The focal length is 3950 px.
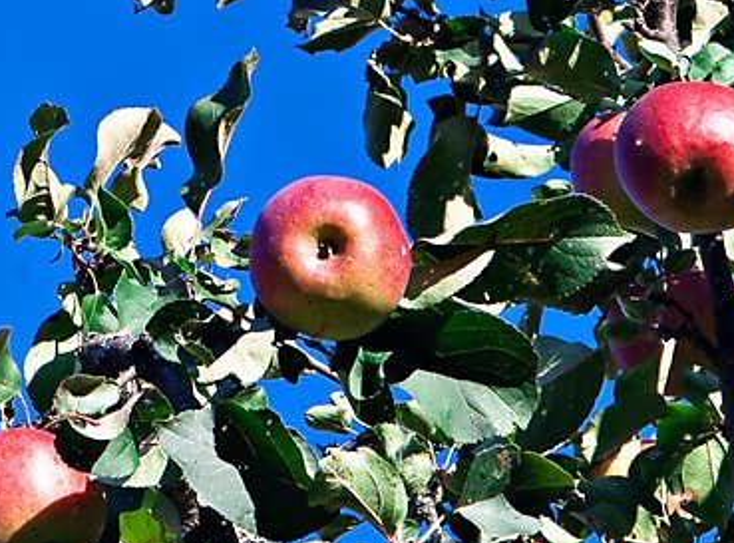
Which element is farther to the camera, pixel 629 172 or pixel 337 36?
pixel 337 36

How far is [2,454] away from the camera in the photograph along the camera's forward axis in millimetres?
4925

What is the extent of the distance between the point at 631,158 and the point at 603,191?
1.84 feet

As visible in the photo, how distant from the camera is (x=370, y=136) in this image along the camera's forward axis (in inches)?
257

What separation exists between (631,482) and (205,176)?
0.82 m

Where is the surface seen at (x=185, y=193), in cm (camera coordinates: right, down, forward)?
(-26, -11, 578)

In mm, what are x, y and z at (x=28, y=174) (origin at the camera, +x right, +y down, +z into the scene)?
(-501, -144, 5842)

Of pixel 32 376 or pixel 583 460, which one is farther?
pixel 583 460

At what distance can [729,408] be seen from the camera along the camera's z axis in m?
5.18

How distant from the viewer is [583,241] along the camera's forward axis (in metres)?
5.16

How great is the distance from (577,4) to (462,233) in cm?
145

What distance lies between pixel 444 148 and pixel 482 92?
15.0 inches

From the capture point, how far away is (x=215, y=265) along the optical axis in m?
5.81

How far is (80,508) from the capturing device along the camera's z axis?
496 cm

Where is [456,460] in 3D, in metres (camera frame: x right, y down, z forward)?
(0.12, 0.26, 5.41)

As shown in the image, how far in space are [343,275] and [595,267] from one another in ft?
1.37

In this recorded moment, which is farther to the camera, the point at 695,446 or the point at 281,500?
the point at 695,446

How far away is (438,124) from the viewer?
19.6 feet

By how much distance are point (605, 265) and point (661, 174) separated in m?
0.37

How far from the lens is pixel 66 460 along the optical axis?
16.5ft

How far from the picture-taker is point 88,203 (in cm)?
590
